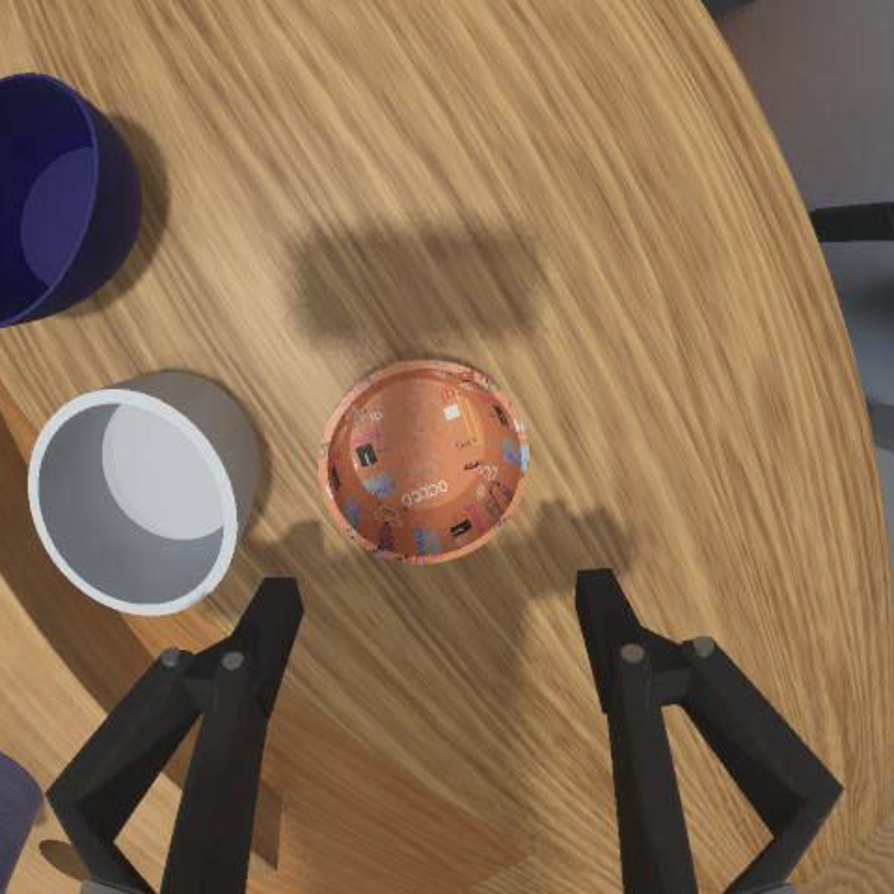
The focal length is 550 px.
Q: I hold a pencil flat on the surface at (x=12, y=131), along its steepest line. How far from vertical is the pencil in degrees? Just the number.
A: 8
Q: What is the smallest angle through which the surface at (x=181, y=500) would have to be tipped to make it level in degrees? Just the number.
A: 0
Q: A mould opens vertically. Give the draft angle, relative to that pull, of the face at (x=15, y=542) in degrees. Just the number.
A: 0
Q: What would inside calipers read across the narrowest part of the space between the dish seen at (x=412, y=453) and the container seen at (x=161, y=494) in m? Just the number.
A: 0.020
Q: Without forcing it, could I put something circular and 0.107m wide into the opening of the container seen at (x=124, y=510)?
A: Nope.
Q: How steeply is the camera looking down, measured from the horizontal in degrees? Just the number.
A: 73
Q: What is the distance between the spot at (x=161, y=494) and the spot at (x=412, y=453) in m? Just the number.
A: 0.082
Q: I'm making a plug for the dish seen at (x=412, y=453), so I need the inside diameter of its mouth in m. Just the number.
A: 0.053
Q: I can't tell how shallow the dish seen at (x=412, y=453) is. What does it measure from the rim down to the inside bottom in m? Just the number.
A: 0.022
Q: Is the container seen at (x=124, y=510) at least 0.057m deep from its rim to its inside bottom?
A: Nope.
